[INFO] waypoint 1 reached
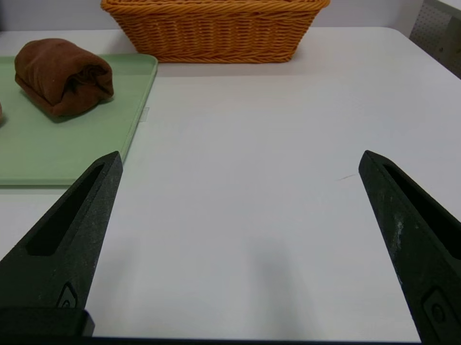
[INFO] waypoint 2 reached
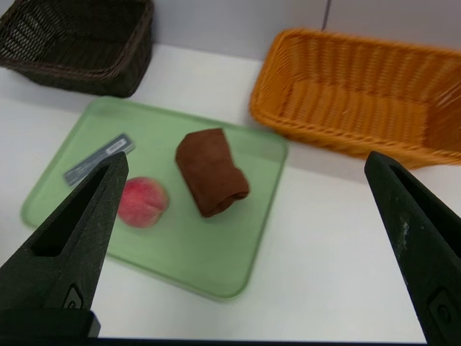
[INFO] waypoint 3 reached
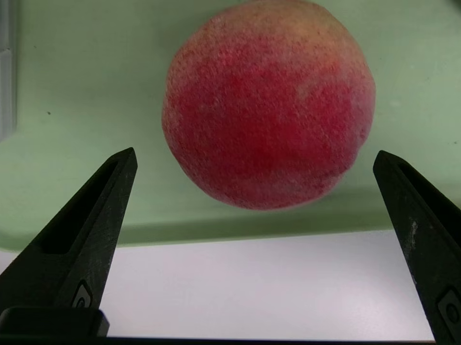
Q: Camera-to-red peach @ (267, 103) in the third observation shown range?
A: 8.0 cm
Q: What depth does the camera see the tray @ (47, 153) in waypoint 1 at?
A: 28.6 cm
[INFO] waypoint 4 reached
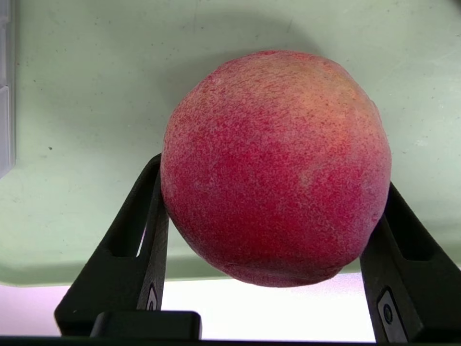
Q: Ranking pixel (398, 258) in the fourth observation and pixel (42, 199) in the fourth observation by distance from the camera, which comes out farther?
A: pixel (42, 199) in the fourth observation
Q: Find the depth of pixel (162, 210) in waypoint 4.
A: 9.9 cm
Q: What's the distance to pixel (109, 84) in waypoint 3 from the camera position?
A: 14.9 cm
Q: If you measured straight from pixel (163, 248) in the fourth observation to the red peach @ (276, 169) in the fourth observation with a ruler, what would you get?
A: 4.6 cm
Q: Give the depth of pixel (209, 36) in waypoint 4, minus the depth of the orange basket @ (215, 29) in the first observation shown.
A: -28.5 cm
